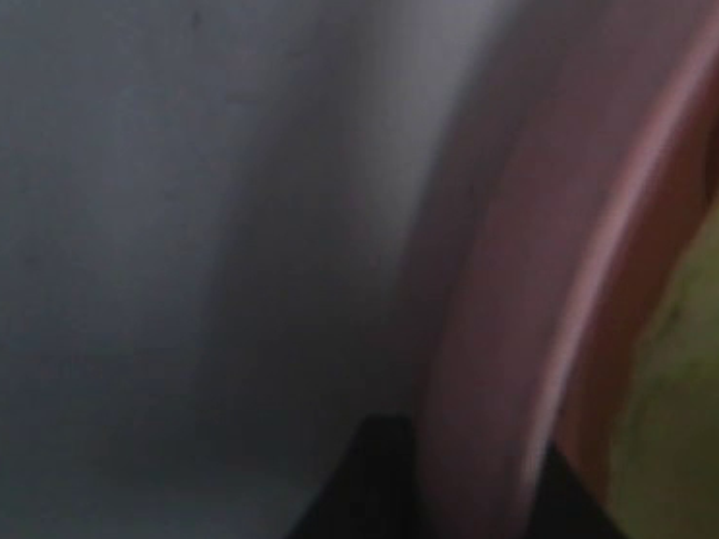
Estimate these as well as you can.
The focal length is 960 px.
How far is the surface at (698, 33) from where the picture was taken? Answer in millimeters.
Approximately 80 mm.

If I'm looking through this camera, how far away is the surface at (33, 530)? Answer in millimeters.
Approximately 112 mm.

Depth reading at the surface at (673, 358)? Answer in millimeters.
Approximately 116 mm.

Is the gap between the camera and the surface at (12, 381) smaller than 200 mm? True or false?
True.

